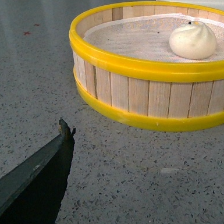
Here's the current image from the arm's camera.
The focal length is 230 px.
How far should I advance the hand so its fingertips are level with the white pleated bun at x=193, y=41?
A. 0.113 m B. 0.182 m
B
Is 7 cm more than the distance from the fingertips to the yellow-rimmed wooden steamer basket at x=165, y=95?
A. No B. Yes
A
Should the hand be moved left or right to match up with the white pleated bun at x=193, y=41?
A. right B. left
A
